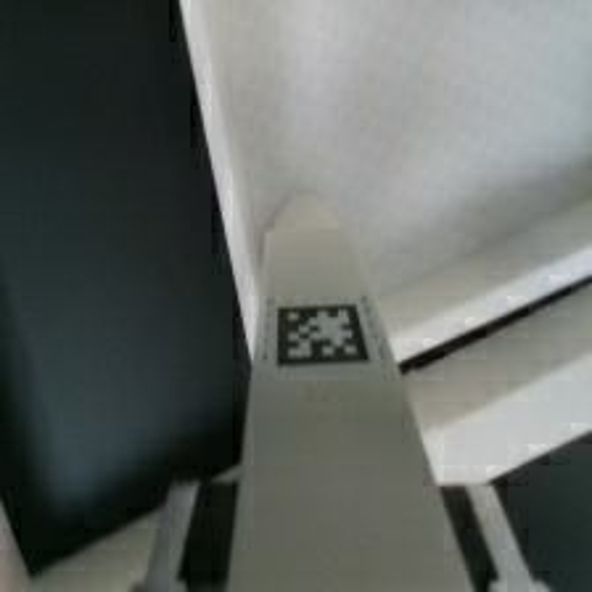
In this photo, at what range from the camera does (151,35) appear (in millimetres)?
164

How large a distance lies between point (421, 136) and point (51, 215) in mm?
156

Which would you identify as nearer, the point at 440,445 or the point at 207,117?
the point at 207,117

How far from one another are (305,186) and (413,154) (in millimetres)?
46

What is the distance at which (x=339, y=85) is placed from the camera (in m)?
0.17

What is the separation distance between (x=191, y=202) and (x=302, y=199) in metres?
0.05

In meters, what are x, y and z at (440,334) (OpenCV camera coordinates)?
(0.054, 0.009, 0.163)

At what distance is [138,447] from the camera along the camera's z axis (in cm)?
19.9

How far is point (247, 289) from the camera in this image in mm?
155

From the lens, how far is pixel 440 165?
175 millimetres

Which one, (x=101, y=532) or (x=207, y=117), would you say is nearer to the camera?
(x=207, y=117)

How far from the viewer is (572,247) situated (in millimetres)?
168

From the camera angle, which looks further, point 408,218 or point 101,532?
point 101,532

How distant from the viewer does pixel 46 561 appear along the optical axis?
21.0 centimetres

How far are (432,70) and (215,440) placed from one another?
0.13 m

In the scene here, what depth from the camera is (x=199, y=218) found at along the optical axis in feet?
0.59

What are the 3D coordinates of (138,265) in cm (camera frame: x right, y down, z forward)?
(-7.0, -0.6, 18.2)
